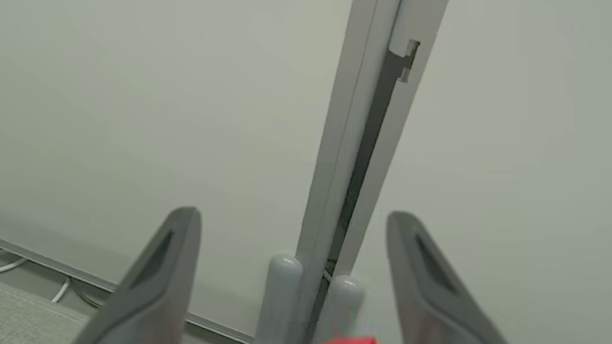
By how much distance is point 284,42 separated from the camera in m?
0.404

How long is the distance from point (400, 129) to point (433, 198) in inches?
2.80

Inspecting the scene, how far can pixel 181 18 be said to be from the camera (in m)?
0.417

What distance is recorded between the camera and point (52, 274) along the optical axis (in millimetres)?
661

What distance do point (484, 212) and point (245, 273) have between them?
10.40 inches

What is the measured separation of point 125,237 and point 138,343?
0.530 meters

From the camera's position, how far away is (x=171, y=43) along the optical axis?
1.411 ft

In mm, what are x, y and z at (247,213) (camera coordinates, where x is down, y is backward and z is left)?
(43, -501, 60)

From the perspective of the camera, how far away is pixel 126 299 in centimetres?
7.9

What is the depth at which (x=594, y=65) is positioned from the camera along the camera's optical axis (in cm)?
34.9

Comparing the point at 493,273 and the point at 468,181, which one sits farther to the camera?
the point at 493,273

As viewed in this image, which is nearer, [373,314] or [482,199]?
[482,199]

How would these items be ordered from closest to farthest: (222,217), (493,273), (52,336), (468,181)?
(52,336) < (468,181) < (493,273) < (222,217)

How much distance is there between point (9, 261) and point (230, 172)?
1.322ft

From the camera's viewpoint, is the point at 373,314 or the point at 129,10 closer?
the point at 129,10

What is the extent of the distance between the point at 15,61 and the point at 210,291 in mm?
323

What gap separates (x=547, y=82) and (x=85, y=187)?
0.470m

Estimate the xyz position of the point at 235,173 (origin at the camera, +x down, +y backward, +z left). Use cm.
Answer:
(0.2, -48.0, 6.9)

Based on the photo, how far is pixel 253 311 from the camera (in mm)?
573

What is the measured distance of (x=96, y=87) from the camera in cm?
47.4

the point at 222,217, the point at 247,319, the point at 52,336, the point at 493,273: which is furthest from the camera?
the point at 247,319

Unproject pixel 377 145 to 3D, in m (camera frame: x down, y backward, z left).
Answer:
(-0.023, -0.427, -0.062)

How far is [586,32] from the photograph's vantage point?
0.341 m
